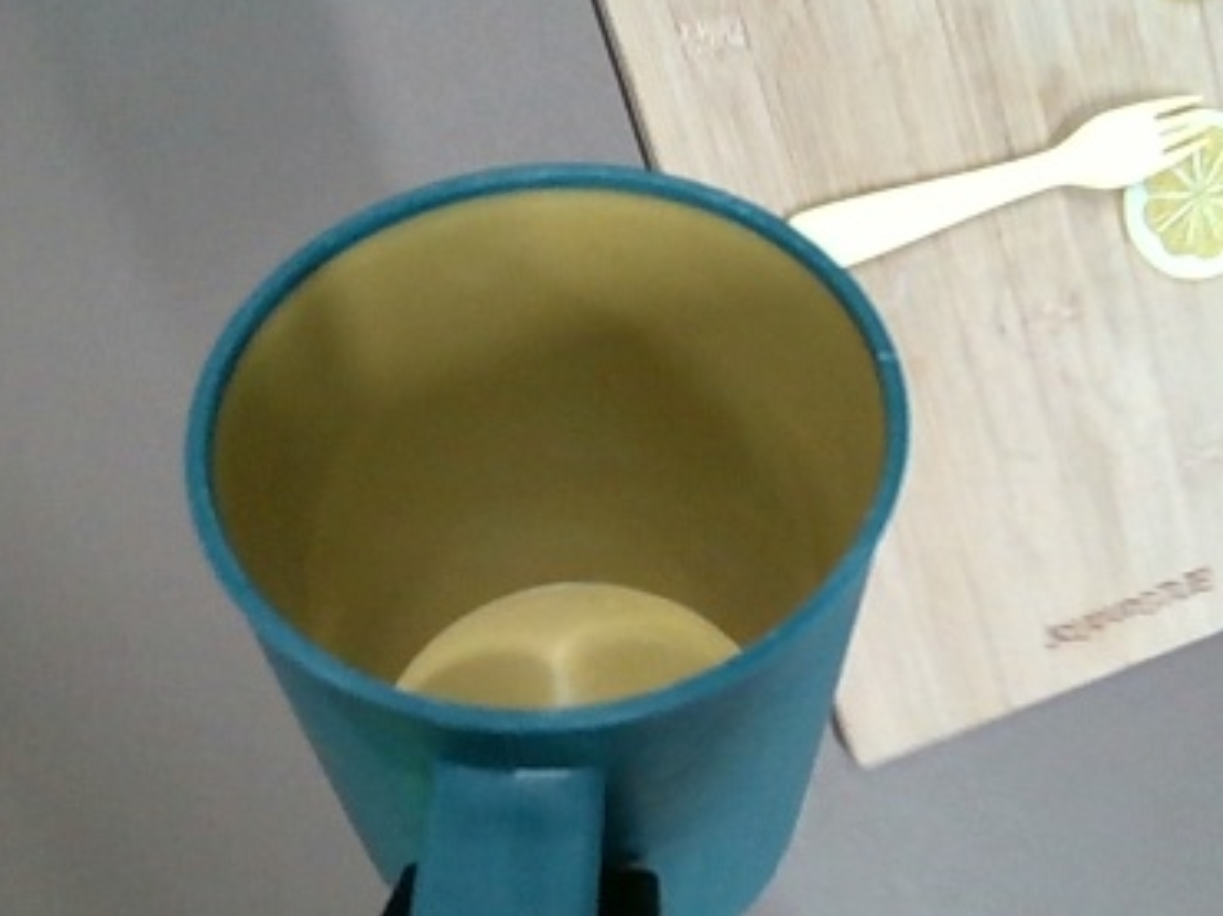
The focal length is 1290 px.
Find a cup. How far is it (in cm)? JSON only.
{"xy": [547, 451], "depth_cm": 21.9}
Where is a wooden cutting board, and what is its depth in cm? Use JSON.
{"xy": [864, 4], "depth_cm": 43.6}
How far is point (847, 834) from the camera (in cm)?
52.1
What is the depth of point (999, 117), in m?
0.45
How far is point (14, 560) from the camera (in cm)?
45.8
